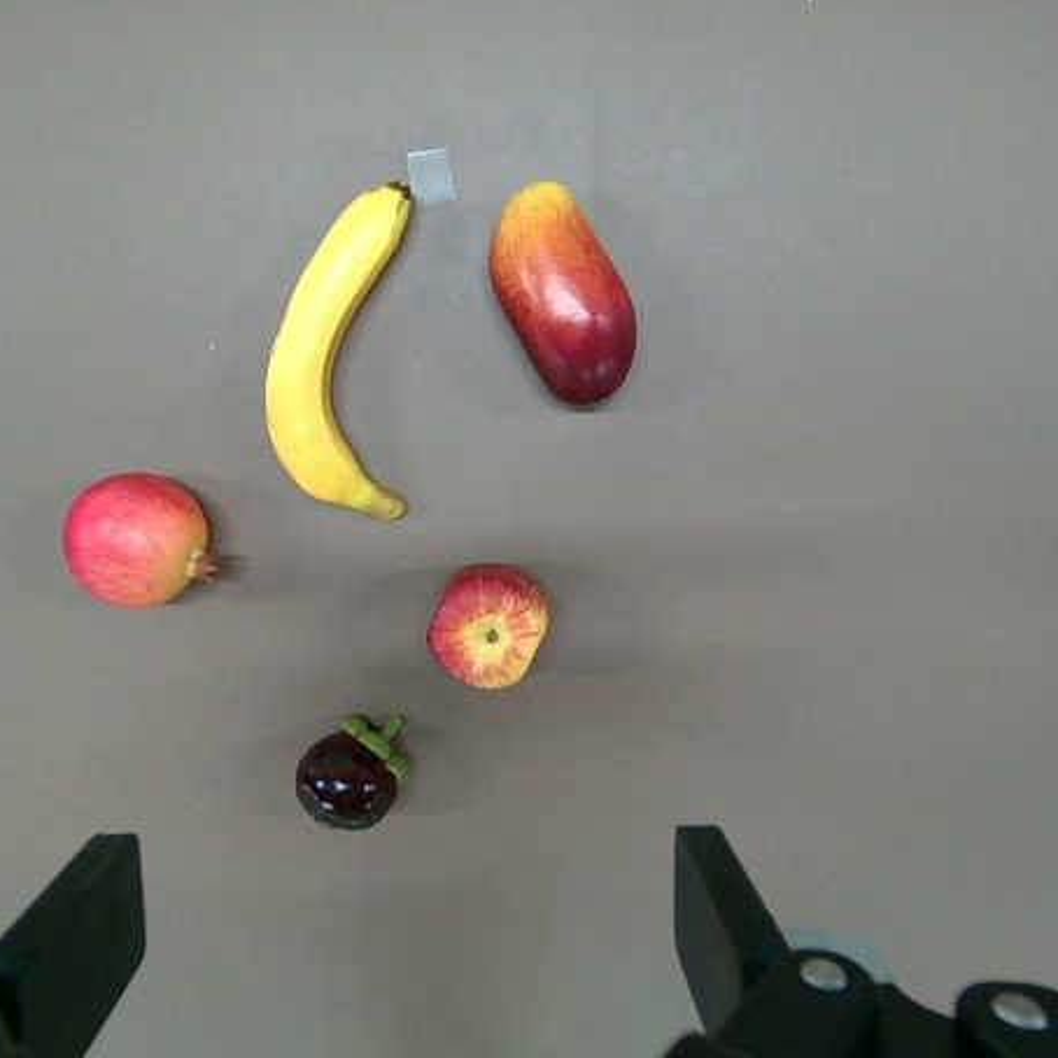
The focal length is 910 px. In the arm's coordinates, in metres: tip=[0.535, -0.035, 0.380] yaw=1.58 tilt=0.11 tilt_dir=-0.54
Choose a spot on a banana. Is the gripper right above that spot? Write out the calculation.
Banana: at (357, 248)
Where the gripper would land: (489, 497)
Gap right in the picture: about -0.069 m
Gap up in the picture: about 0.144 m
Picture right, in the arm's axes = (cos(yaw), sin(yaw)) = (cos(1.58), sin(1.58)) = (-0.009, 1.000)
Picture up, in the arm's axes = (-sin(yaw), cos(yaw)) = (-1.000, -0.009)
Move = gap right * picture right + gap up * picture up = -0.069 * (-0.009, 1.000) + 0.144 * (-1.000, -0.009) = (-0.143, -0.070) m
Target = tip + move = (0.535, -0.035) + (-0.143, -0.070) = (0.392, -0.105) m
Distance to move = sqrt((-0.143)^2 + (-0.070)^2) = 0.159 m
Lined up (within 0.02 m)? 0.159 >= 0.02, so no
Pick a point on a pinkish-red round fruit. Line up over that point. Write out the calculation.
Pinkish-red round fruit: at (133, 539)
Where the gripper would land: (489, 497)
Gap right in the picture: about -0.191 m
Gap up in the picture: about -0.009 m
Picture right, in the arm's axes = (cos(yaw), sin(yaw)) = (cos(1.58), sin(1.58)) = (-0.009, 1.000)
Picture up, in the arm's axes = (-sin(yaw), cos(yaw)) = (-1.000, -0.009)
Move = gap right * picture right + gap up * picture up = -0.191 * (-0.009, 1.000) + (-0.009) * (-1.000, -0.009) = (0.011, -0.191) m
Target = tip + move = (0.535, -0.035) + (0.011, -0.191) = (0.546, -0.226) m
Distance to move = sqrt(0.011^2 + (-0.191)^2) = 0.191 m
Lined up before the move (within 0.02 m)? 0.191 >= 0.02, so no
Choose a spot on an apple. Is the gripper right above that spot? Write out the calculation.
Apple: at (492, 616)
Where the gripper would land: (489, 497)
Gap right in the picture: about 0.002 m
Gap up in the picture: about -0.056 m
Picture right, in the arm's axes = (cos(yaw), sin(yaw)) = (cos(1.58), sin(1.58)) = (-0.009, 1.000)
Picture up, in the arm's axes = (-sin(yaw), cos(yaw)) = (-1.000, -0.009)
Move = gap right * picture right + gap up * picture up = 0.002 * (-0.009, 1.000) + (-0.056) * (-1.000, -0.009) = (0.056, 0.003) m
Target = tip + move = (0.535, -0.035) + (0.056, 0.003) = (0.591, -0.032) m
Distance to move = sqrt(0.056^2 + 0.003^2) = 0.056 m
Lined up (within 0.02 m)? 0.056 >= 0.02, so no
